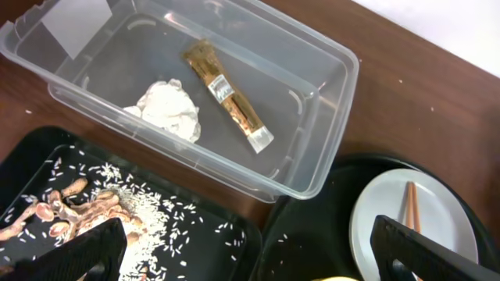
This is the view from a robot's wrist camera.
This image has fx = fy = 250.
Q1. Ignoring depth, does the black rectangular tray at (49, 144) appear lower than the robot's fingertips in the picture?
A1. no

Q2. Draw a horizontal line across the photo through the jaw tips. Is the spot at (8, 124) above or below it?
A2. above

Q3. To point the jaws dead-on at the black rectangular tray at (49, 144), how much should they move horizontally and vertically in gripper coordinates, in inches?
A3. 8.8 in to the left, then 2.1 in down

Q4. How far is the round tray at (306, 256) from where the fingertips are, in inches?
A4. 10.1 in

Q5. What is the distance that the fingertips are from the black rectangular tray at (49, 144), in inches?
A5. 11.5 in

